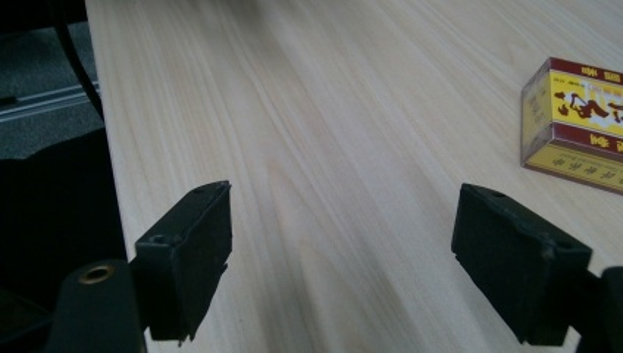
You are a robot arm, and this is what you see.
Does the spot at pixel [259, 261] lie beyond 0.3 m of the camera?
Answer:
No
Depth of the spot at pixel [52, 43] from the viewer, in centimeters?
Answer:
112.2
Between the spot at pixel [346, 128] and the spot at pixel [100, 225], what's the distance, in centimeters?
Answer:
20.3
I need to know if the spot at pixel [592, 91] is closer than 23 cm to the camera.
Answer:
Yes
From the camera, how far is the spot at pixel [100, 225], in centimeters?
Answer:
24.2
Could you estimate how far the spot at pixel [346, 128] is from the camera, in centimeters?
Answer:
17.1
